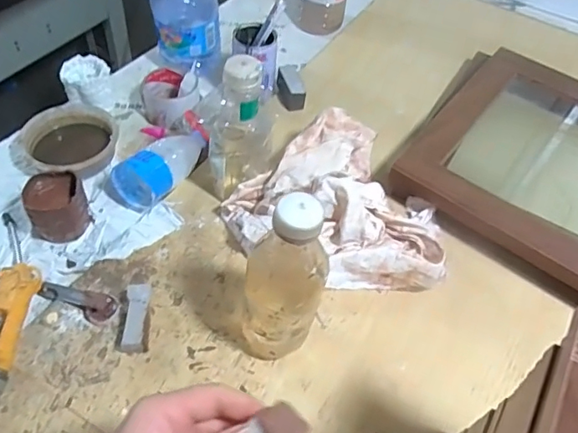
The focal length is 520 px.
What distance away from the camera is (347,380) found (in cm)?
54.2

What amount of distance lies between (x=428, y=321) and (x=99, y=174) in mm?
460

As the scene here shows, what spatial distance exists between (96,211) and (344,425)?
15.38 inches

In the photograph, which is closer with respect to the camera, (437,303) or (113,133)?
(437,303)

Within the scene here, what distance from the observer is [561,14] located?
41.48 inches

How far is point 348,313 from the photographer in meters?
0.59

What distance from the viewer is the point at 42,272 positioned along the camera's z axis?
580 mm

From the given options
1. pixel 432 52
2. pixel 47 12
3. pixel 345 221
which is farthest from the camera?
pixel 47 12

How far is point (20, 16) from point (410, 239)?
1362mm

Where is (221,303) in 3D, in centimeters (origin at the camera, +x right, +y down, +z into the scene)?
(-7.6, 9.6, 58.0)

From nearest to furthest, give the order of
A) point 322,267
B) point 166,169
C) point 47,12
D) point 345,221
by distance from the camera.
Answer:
point 322,267 → point 345,221 → point 166,169 → point 47,12

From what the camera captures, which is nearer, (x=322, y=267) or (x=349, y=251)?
(x=322, y=267)

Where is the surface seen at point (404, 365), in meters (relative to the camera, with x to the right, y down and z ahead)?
(0.120, 0.155, 0.554)

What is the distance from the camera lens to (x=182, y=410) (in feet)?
1.06

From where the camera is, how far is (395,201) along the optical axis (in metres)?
0.70

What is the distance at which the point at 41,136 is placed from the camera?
0.70m

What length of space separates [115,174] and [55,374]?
0.25m

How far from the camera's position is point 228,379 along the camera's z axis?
1.741 ft

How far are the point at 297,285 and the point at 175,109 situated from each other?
411mm

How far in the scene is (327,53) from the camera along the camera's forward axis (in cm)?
89.6

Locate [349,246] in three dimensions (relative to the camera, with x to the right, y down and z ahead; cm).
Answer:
(6.8, 3.3, 59.8)

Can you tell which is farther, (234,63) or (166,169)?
(166,169)
